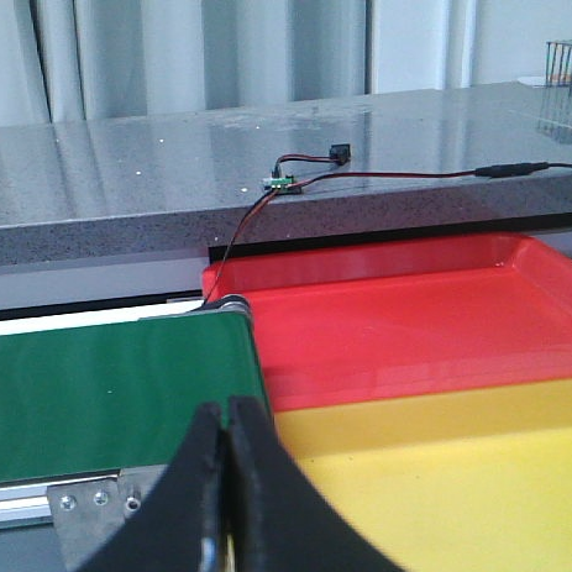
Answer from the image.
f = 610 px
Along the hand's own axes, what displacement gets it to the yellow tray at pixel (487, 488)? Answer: 14.7 cm to the right, 16.1 cm down and 18.8 cm forward
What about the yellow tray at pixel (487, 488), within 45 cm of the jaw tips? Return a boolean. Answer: True
